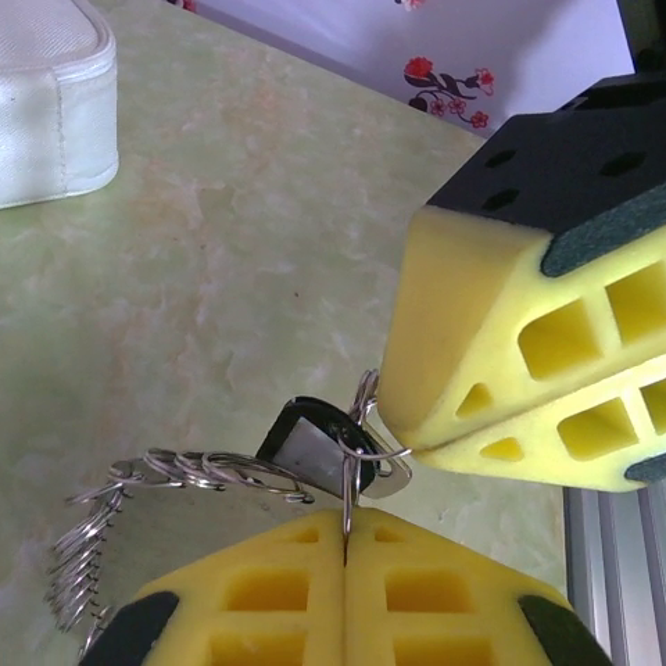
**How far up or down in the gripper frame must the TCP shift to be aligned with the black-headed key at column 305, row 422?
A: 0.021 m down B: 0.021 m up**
B: 0.021 m up

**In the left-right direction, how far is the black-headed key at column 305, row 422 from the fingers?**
0.006 m to the left

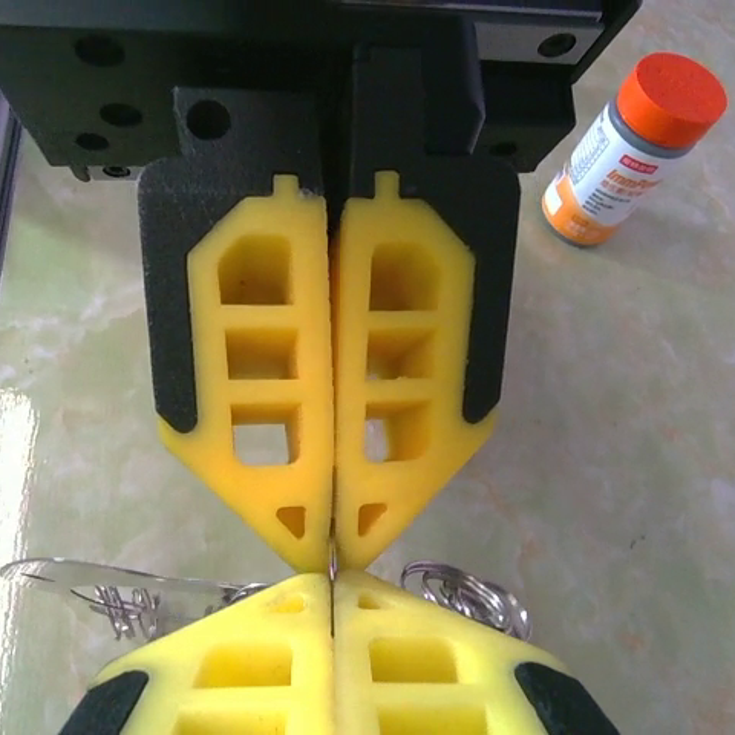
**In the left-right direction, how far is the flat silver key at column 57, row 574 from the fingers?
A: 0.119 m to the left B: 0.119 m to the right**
A: 0.119 m to the left

